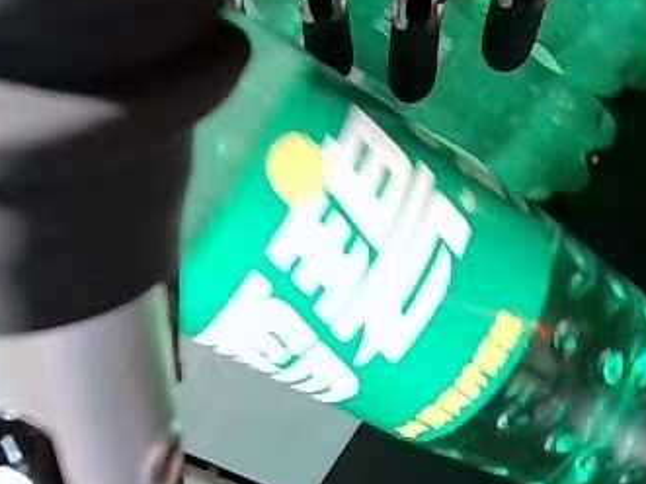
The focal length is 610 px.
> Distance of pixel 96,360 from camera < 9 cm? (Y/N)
Y
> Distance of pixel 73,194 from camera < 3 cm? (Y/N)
N
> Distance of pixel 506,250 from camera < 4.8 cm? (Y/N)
N
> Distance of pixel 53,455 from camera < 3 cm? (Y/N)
N
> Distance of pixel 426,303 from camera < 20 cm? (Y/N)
Y
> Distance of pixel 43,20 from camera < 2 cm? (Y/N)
N
